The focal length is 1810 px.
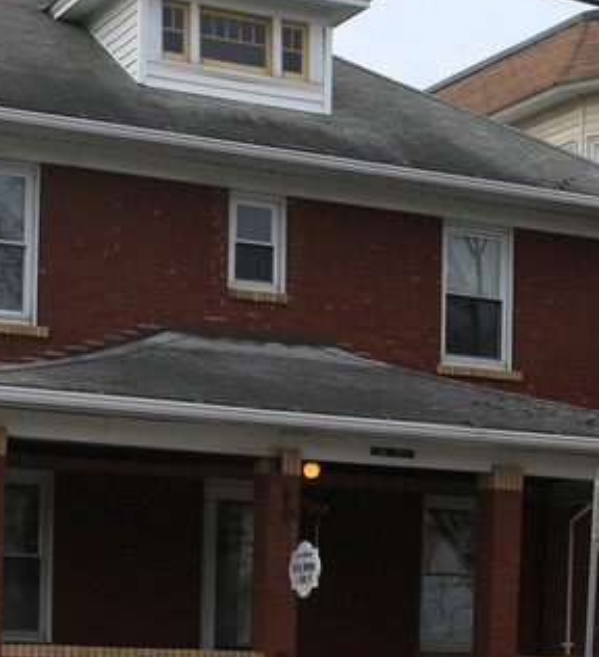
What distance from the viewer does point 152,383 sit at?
51.0 feet

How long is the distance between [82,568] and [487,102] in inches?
568

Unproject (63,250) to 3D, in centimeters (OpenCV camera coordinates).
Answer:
(-238, -79, 1816)

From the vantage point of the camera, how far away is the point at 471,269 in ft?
67.2

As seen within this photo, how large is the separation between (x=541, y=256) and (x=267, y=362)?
4461mm

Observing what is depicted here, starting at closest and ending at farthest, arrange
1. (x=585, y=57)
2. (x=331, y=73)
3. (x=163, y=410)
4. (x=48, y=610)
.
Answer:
1. (x=163, y=410)
2. (x=48, y=610)
3. (x=331, y=73)
4. (x=585, y=57)

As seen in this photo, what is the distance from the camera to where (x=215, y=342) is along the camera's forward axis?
18565mm

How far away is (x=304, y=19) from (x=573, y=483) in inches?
237

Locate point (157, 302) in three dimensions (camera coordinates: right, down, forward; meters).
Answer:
(-1.47, -0.27, 18.57)

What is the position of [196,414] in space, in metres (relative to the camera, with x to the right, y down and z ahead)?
(-0.86, 0.72, 14.98)

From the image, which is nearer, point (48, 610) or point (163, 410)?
point (163, 410)

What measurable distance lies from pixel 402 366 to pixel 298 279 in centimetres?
154

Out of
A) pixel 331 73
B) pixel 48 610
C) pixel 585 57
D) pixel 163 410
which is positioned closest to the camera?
pixel 163 410

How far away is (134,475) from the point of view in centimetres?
1803

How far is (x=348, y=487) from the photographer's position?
1927 centimetres

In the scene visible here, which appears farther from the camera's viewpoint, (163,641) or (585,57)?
(585,57)

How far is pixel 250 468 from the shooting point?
1819cm

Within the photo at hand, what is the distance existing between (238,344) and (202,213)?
1451 mm

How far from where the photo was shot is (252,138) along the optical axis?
18.8m

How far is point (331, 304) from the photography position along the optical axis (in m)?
19.5

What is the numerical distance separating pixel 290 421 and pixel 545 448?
2.70 metres

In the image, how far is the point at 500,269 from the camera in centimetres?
2067

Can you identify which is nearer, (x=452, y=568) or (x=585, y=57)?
(x=452, y=568)
